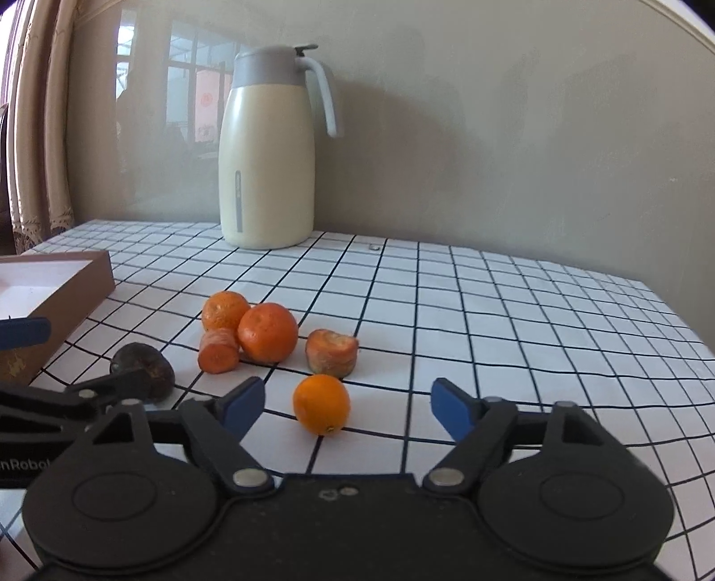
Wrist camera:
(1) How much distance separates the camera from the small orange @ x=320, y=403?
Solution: About 16.8 cm
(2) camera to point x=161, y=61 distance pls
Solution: About 43.3 cm
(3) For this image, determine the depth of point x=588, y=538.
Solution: About 3.3 cm
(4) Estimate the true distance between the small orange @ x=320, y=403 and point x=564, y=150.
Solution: About 50.1 cm
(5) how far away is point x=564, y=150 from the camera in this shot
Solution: About 39.2 cm
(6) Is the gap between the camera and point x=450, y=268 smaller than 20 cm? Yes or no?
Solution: No
